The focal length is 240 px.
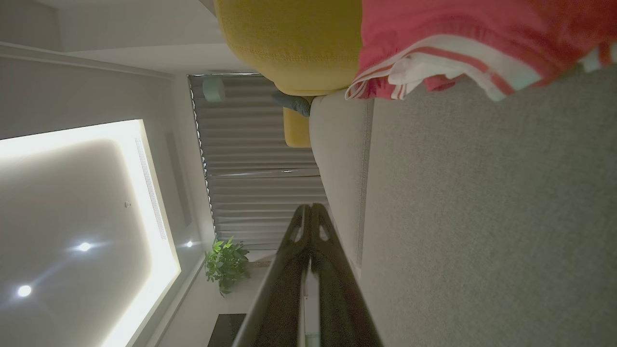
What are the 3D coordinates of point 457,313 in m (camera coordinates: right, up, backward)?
(0.114, -0.092, -0.179)

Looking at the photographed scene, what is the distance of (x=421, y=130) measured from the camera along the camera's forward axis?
0.722 feet

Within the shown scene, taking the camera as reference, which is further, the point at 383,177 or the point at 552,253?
the point at 383,177

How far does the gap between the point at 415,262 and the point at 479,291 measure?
0.078m

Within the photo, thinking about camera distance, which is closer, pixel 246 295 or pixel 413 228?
pixel 413 228

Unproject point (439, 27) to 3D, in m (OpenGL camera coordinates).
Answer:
(0.071, 0.091, -0.127)

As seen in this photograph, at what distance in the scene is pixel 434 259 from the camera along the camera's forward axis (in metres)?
0.205

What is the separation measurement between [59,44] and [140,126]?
3.767ft

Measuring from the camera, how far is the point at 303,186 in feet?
13.301

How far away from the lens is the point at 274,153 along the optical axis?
386.2 cm

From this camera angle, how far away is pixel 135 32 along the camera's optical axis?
5.254ft

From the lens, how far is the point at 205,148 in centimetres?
380.4

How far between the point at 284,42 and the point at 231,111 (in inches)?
137.65

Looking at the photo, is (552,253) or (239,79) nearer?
(552,253)

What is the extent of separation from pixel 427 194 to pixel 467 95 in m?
0.086

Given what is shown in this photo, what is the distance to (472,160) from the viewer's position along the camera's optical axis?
0.522 feet

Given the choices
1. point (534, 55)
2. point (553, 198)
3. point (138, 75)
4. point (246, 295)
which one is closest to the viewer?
point (534, 55)

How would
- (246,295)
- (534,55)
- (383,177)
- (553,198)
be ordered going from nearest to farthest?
1. (534,55)
2. (553,198)
3. (383,177)
4. (246,295)

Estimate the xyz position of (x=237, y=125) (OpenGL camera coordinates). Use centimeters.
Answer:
(-111.9, 105.1, -370.2)

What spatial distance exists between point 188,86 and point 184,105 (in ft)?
0.942

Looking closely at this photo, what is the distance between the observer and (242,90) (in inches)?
139.42

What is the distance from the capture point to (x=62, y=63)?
1867mm

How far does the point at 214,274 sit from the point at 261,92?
2.873 meters
